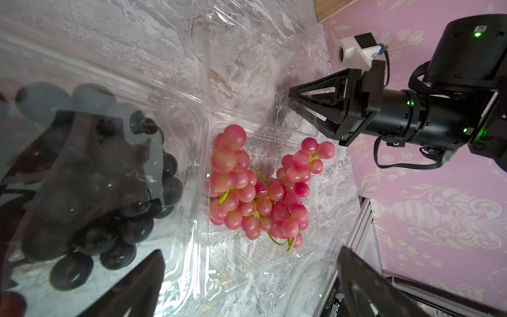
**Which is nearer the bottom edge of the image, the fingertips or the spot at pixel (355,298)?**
the spot at pixel (355,298)

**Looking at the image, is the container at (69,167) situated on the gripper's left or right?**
left

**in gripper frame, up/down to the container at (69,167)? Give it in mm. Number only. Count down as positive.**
-46

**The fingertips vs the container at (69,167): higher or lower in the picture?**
lower

